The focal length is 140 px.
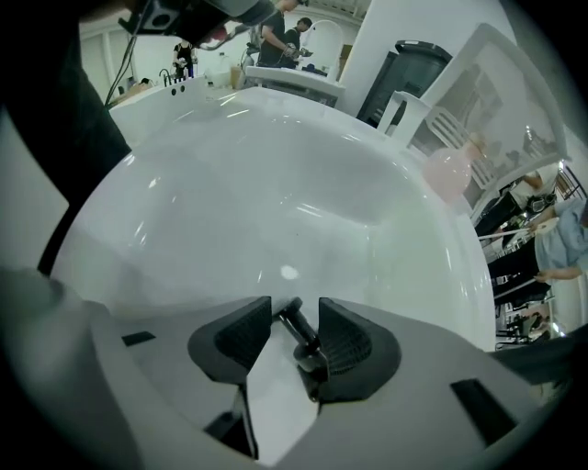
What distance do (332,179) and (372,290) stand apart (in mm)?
174

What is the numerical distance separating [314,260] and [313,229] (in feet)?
0.151

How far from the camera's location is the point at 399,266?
0.521 ft

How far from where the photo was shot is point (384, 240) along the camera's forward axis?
0.195 m

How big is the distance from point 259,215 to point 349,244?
144 mm

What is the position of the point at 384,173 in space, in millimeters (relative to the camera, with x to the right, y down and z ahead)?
(134, -88, 181)

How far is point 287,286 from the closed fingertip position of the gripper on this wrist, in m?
0.066

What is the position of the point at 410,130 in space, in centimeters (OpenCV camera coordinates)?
(35.6, -31.4, 30.2)

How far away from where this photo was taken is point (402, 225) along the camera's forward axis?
0.173 metres

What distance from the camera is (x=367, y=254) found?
20.3cm

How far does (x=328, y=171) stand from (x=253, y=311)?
0.644 ft

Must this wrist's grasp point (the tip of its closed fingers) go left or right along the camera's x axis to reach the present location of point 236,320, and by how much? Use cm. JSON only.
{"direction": "left", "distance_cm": 2.3}

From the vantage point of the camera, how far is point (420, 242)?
0.471 ft

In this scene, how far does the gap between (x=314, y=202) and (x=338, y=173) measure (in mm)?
57

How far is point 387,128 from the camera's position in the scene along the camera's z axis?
505 mm

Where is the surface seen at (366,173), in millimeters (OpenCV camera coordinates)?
(106, -87, 188)

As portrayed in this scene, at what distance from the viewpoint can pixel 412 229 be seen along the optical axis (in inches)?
6.21

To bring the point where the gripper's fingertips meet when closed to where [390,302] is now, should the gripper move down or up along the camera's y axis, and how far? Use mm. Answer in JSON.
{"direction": "down", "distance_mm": 38}

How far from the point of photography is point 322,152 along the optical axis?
0.179 meters

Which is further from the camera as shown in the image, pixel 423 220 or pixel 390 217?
pixel 390 217

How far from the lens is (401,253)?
16.2cm

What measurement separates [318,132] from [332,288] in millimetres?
214

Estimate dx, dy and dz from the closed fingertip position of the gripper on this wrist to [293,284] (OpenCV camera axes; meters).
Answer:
(0.005, 0.015, 0.067)

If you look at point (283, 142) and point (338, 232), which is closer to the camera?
point (283, 142)

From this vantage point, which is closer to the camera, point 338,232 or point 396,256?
point 396,256
